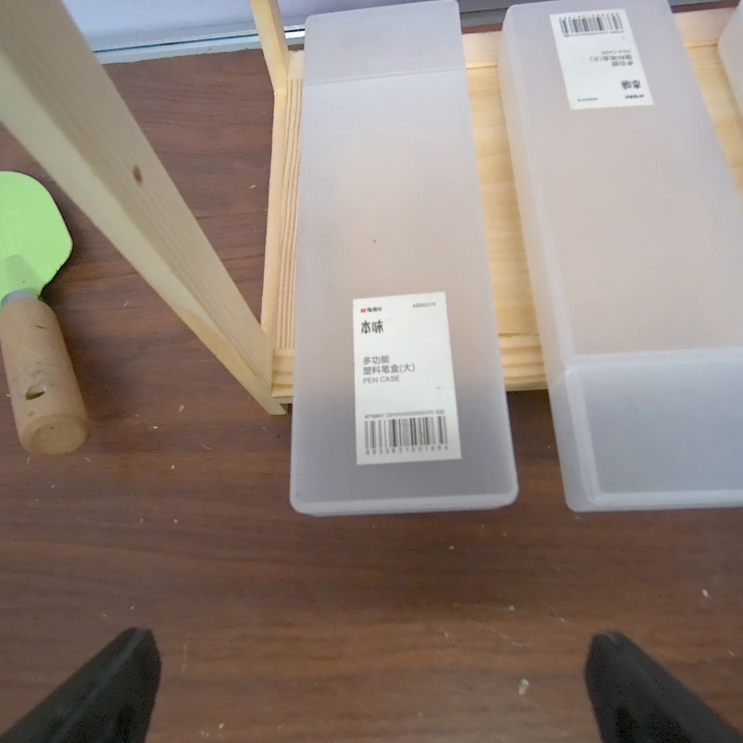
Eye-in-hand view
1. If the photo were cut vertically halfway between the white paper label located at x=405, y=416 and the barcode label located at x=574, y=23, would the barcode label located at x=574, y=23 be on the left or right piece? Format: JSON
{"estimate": "right"}
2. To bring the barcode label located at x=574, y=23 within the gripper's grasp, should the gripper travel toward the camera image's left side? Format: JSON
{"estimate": "no"}
